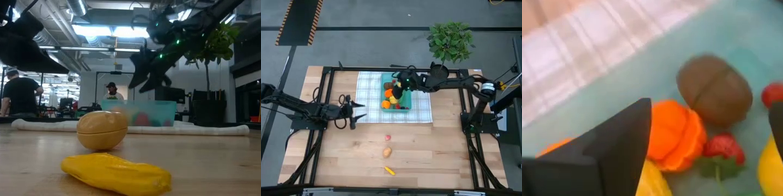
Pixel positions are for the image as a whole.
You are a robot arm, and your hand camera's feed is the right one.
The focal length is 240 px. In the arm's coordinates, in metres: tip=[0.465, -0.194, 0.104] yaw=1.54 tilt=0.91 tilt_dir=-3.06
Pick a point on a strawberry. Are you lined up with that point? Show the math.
Strawberry: pixel (721, 147)
Spot straight below the gripper: (718, 156)
Gap right in the picture ≈ 0.003 m
Gap up in the picture ≈ 0.006 m
Picture right, in the arm's axes = (cos(yaw), sin(yaw)) = (cos(1.54), sin(1.54)) = (0.031, 1.000)
Picture up, in the arm's axes = (-sin(yaw), cos(yaw)) = (-1.000, 0.031)
Move = gap right × picture right + gap up × picture up = 0.003 × (0.031, 1.000) + 0.006 × (-1.000, 0.031) = (-0.006, 0.003) m
New position = tip + move = (0.465, -0.194) + (-0.006, 0.003) = (0.459, -0.191) m
Length of the move = √((-0.006)² + 0.003²) = 0.007 m
Lined up (within 0.02 m)? 0.007 < 0.02, so yes
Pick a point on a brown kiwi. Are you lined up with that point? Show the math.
Brown kiwi: pixel (716, 90)
Spot straight below the gripper: (718, 156)
Gap right in the picture ≈ 0.002 m
Gap up in the picture ≈ 0.041 m
Picture right, in the arm's axes = (cos(yaw), sin(yaw)) = (cos(1.54), sin(1.54)) = (0.031, 1.000)
Picture up, in the arm's axes = (-sin(yaw), cos(yaw)) = (-1.000, 0.031)
Move = gap right × picture right + gap up × picture up = 0.002 × (0.031, 1.000) + 0.041 × (-1.000, 0.031) = (-0.041, 0.003) m
New position = tip + move = (0.465, -0.194) + (-0.041, 0.003) = (0.424, -0.191) m
Length of the move = √((-0.041)² + 0.003²) = 0.041 m
Lined up (within 0.02 m)? 0.041 ≥ 0.02, so no
